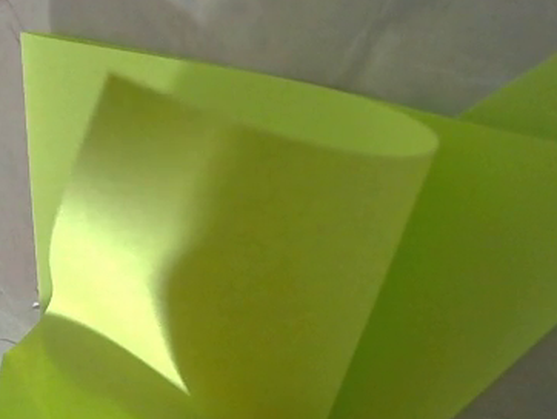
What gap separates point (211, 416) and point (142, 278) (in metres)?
0.022

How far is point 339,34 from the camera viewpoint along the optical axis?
0.206ft

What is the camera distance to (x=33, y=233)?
9.7 cm

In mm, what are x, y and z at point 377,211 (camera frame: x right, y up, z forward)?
(10, 0, 63)

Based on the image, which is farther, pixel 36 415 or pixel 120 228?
pixel 36 415

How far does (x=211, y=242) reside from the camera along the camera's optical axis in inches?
2.88

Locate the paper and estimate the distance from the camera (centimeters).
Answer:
[222,233], 7.2 centimeters

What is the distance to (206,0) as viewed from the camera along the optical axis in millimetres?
69

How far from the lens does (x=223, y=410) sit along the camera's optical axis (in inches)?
3.20

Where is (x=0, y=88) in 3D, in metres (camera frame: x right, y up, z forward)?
(-0.043, 0.019, 0.091)

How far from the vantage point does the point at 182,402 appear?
0.280 feet

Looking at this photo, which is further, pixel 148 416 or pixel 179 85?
pixel 148 416

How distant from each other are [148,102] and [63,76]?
0.054ft

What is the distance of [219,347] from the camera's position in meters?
0.078

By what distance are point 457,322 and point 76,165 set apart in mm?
53

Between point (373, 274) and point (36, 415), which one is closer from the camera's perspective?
point (373, 274)

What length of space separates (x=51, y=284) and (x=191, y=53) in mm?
48

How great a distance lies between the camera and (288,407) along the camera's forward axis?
0.250ft
